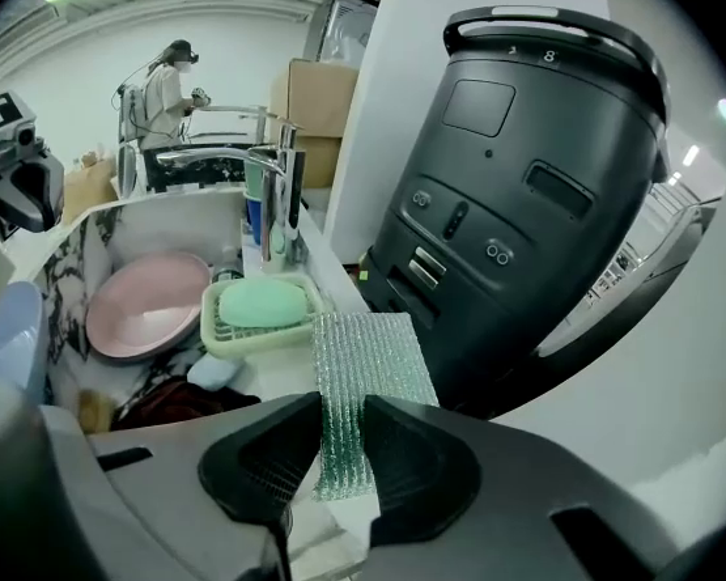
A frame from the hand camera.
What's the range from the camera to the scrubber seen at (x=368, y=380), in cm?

Approximately 12.6cm.

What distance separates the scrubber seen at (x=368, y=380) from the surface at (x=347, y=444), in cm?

Approximately 4.3cm.

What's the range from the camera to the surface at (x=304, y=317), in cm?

Approximately 18.3cm.

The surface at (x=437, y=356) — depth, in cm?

Approximately 51.0cm.

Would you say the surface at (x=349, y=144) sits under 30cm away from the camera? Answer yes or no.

No.

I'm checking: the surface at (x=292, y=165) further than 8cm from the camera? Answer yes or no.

Yes.

